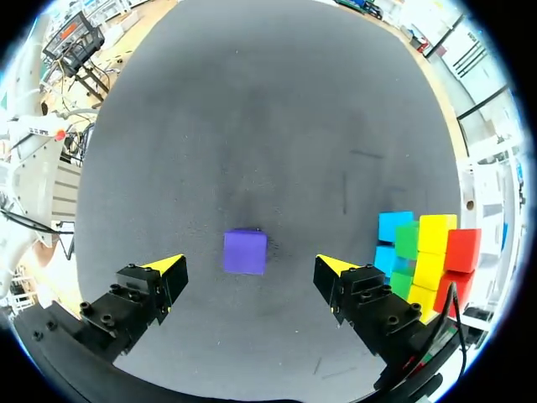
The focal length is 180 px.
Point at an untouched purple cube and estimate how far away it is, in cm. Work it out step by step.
Position in the image: (245, 253)
Edge pixels: (223, 252), (266, 252)
Size in pixels = 266 − 223 = 43 px
Real size ≈ 3.0 cm
Depth = focal length × real size / size in pixels = 180 × 3.0 / 43 = 12.6 cm
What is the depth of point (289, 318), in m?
0.14
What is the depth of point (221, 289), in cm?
14.4
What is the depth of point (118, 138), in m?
0.16
